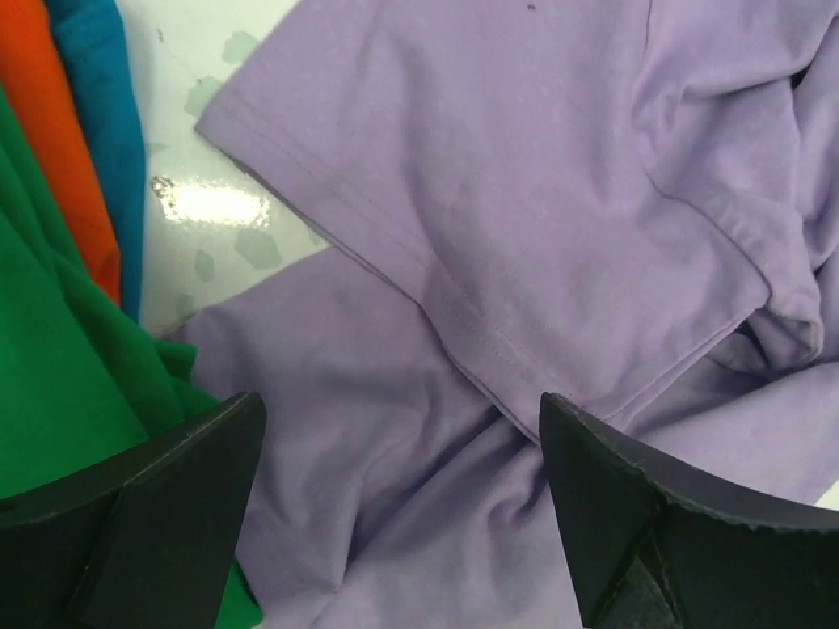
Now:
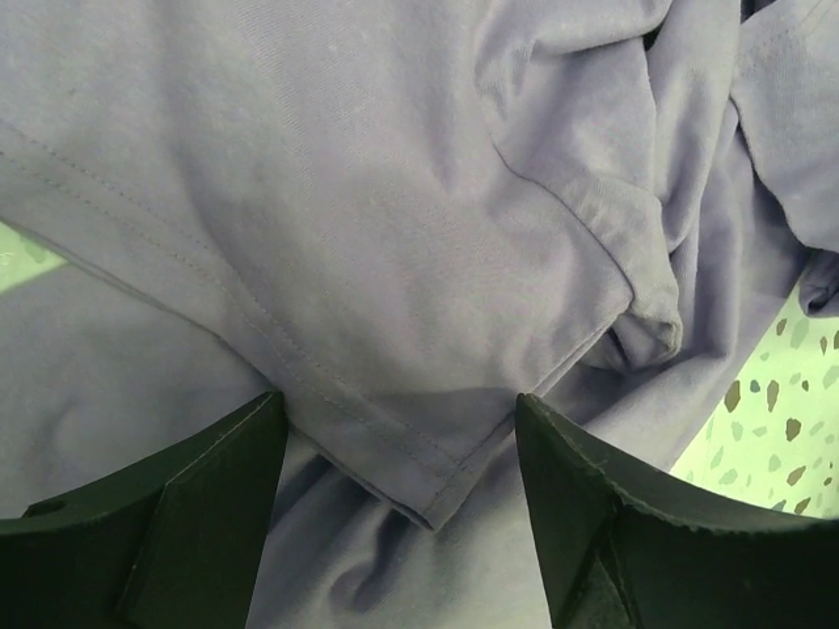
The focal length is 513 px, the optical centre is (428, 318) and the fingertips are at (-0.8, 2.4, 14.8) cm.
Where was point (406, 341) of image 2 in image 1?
[564, 316]
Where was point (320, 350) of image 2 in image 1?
[499, 316]
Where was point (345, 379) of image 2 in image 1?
[515, 341]
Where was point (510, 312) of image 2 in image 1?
[653, 300]
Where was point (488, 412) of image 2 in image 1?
[630, 381]
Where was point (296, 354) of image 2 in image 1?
[480, 319]
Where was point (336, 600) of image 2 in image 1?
[494, 520]
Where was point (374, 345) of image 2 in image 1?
[539, 316]
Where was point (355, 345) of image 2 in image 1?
[525, 315]
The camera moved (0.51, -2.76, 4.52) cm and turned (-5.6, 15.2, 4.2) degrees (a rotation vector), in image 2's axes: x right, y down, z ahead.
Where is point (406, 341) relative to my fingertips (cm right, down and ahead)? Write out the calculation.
Same point in image 1: (564, 316)
Lens distortion: small
With the camera's turn undone = (564, 316) rotated by (5.6, -15.2, -4.2) degrees = (423, 262)
Disparity in y = 262 − 341 = -79 px
Pixels from centre = 262 − 318 = -56 px
Depth = (focal length × move down − pixels from centre × move ahead) / disparity = (513 × (-2.76) − (-56) × 4.52) / (-79) = (-1415.88 − (-253.12)) / (-79) = -1162.76 / (-79) = 14.7 cm
Right of the camera = (x − centre x) × depth / focal length = (406 − 428) × 14.7 / 513 = -0.6 cm
Down from the camera = (y − centre y) × depth / focal length = (341 − 318) × 14.7 / 513 = 0.7 cm
Offset = (right, down, depth) − fingertips = (-0.6, 0.7, 14.7) − (-0.8, 2.4, 14.8) = (0.2, -1.7, -0.1) cm
Would closing now pinch that exact spot? maybe
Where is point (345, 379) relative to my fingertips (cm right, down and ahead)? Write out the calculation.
Same point in image 1: (515, 341)
Lens distortion: small
With the camera's turn undone = (515, 341) rotated by (5.6, -15.2, -4.2) degrees = (378, 289)
Disparity in y = 289 − 379 = -90 px
Pixels from centre = 289 − 318 = -29 px
Depth = (focal length × move down − pixels from centre × move ahead) / disparity = (513 × (-2.76) − (-29) × 4.52) / (-90) = (-1415.88 − (-131.08)) / (-90) = -1284.8 / (-90) = 14.3 cm
Right of the camera = (x − centre x) × depth / focal length = (345 − 428) × 14.3 / 513 = -2.3 cm
Down from the camera = (y − centre y) × depth / focal length = (379 − 318) × 14.3 / 513 = 1.7 cm
Offset = (right, down, depth) − fingertips = (-2.3, 1.7, 14.3) − (-0.8, 2.4, 14.8) = (-1.5, -0.7, -0.5) cm
Would closing now pinch that exact spot? yes
